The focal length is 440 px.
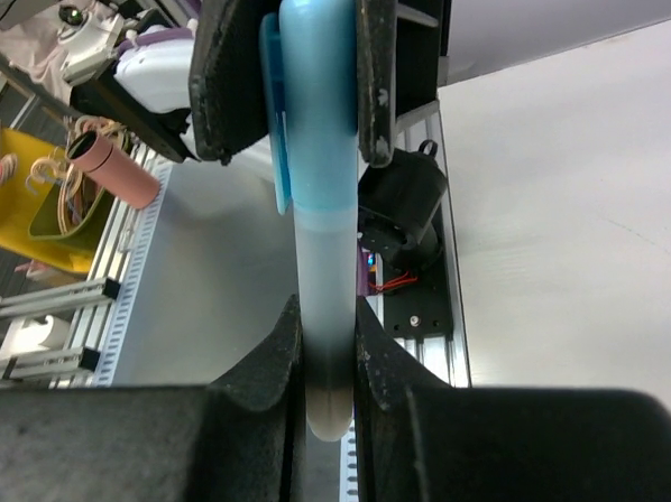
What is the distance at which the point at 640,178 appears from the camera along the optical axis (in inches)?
17.16

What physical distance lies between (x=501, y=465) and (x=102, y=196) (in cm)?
137.6

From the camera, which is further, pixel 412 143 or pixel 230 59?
pixel 412 143

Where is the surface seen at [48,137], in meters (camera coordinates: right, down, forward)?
(-1.360, -0.540, 2.057)

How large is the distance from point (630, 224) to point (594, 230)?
3.1cm

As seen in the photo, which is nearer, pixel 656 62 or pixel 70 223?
pixel 656 62

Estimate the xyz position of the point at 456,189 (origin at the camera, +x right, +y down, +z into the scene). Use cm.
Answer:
(14.3, -7.3, 51.9)

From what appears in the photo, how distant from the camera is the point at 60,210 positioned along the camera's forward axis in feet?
4.276

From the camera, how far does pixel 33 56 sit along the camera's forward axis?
1.290 m

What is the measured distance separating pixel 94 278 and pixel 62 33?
2.450ft

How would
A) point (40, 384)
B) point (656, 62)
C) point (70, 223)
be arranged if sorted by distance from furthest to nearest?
1. point (70, 223)
2. point (40, 384)
3. point (656, 62)

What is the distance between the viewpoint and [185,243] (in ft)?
2.196

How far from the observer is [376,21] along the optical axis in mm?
67

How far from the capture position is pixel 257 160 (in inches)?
16.49

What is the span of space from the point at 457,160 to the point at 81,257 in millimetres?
1251

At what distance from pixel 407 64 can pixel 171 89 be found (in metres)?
0.298

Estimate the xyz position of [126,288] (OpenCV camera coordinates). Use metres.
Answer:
(-0.321, 0.058, 0.672)

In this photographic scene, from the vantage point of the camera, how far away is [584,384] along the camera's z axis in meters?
0.374

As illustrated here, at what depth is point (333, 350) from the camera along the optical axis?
10.9 cm

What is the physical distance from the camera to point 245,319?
55.6 cm

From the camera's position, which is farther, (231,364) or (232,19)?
(231,364)

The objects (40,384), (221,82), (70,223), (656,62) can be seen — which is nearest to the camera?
(221,82)

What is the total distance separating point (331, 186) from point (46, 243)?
1.525 metres
